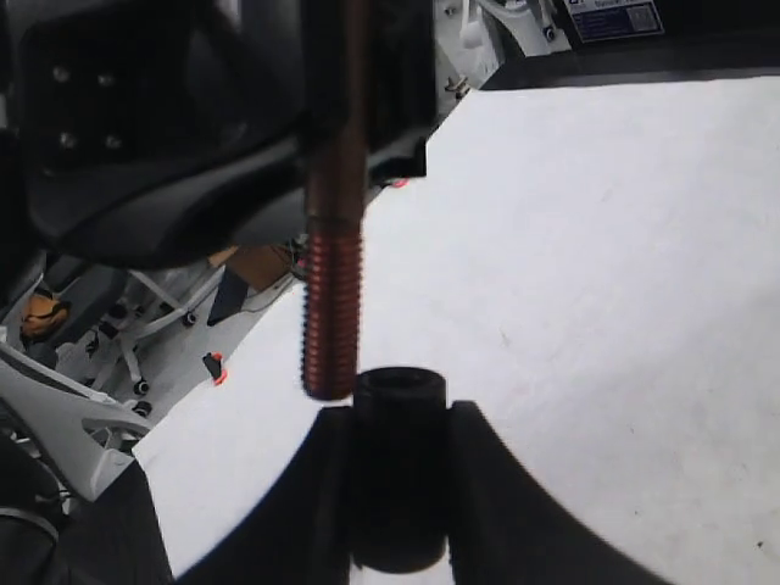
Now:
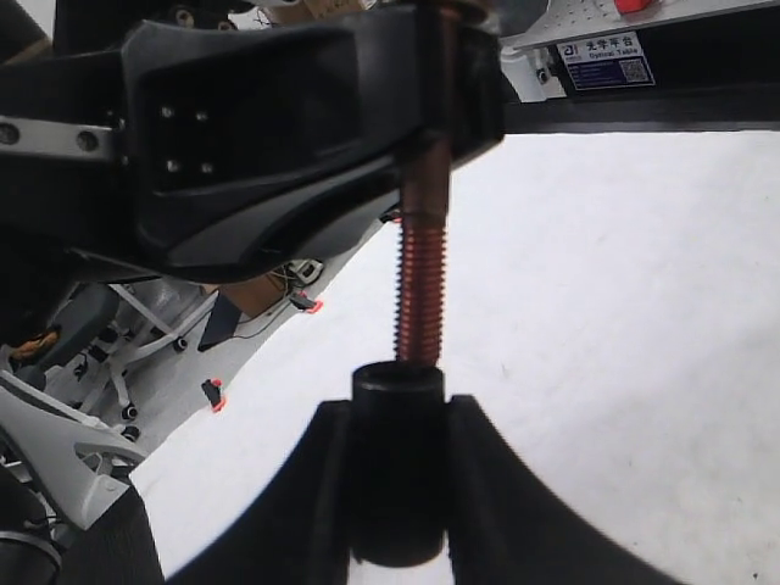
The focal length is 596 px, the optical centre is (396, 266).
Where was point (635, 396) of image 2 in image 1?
[638, 361]
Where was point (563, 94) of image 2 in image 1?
[568, 46]
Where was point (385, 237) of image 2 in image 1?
[384, 204]
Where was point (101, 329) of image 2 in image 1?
[111, 305]
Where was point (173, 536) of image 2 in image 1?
[175, 510]
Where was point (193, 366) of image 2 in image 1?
[202, 340]
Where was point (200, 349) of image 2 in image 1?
[209, 323]
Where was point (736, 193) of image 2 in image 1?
[746, 146]
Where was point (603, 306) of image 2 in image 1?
[606, 268]
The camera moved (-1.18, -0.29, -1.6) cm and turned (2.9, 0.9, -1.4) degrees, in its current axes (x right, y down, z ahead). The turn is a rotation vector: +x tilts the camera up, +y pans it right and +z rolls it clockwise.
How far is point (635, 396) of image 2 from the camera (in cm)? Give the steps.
In image 1: (638, 361)
Lens distortion: small
With the camera's turn undone = (638, 361) rotated by (-2.9, -0.9, 1.4) degrees = (627, 397)
Parallax in x = 627 - 635 = -8 px, too small to triangulate
Depth by eye ≈ 38.3 cm
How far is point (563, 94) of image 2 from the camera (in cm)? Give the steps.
In image 1: (568, 46)
Lens distortion: small
With the camera's turn undone = (568, 46) rotated by (-2.9, -0.9, 1.4) degrees = (560, 85)
Parallax in y = 85 - 94 = -9 px, too small to triangulate
Depth by eye ≈ 80.1 cm
